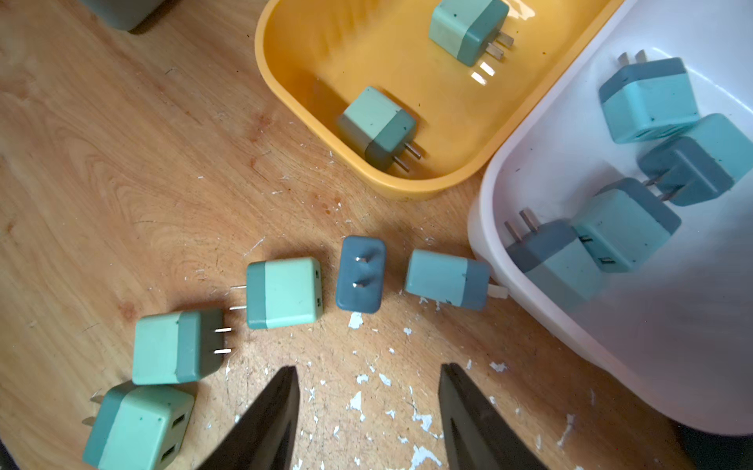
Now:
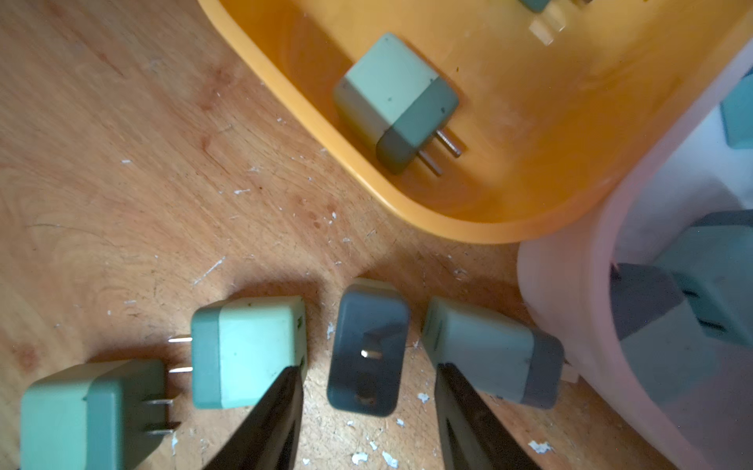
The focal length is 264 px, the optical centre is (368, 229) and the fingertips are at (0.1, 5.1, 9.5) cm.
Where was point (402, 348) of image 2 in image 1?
[382, 269]
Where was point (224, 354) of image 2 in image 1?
[268, 289]
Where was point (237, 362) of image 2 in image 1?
[276, 295]
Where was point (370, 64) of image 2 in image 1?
[358, 104]
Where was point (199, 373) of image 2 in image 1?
[251, 303]
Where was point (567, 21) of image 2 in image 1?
[494, 69]
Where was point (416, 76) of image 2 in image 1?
[387, 110]
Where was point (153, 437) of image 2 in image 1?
[218, 356]
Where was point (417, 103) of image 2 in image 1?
[388, 125]
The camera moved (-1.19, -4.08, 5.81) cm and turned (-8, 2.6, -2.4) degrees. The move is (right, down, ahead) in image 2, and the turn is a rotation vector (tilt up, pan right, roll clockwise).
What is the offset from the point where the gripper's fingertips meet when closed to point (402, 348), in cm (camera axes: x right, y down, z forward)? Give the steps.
Match in image 1: (382, 269)
Lens distortion: small
Without the rotation = (382, 269) rotated by (8, -2.6, 2.4) degrees = (369, 232)
Disparity in y = 232 − 348 = -116 px
Pixels from centre = 232 − 229 = 3 px
Depth = (focal length × move down − pixels from centre × move ahead) / disparity = (264 × (-4.08) − 3 × 5.81) / (-116) = (-1077.12 − 17.43) / (-116) = -1094.55 / (-116) = 9.4 cm
Right of the camera ≈ 1.2 cm
Down from the camera ≈ 4.0 cm
Offset = (right, down, depth) − fingertips = (1.2, 4.0, 9.4) − (0.1, 5.1, 9.5) = (1.1, -1.1, -0.1) cm
Is that point where the fingertips would close? yes
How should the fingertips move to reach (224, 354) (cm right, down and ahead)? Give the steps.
Match in image 1: (268, 289)
Lens distortion: small
Without the rotation = (268, 289) rotated by (8, -2.6, 2.4) degrees = (255, 247)
Disparity in y = 247 − 354 = -107 px
Pixels from centre = 247 − 229 = 18 px
Depth = (focal length × move down − pixels from centre × move ahead) / disparity = (264 × (-4.08) − 18 × 5.81) / (-107) = (-1077.12 − 104.58) / (-107) = -1181.7 / (-107) = 11.0 cm
Right of the camera ≈ -6.0 cm
Down from the camera ≈ 4.9 cm
Offset = (right, down, depth) − fingertips = (-6.0, 4.9, 11.0) − (0.1, 5.1, 9.5) = (-6.1, -0.2, 1.5) cm
Is that point where the fingertips would close? no
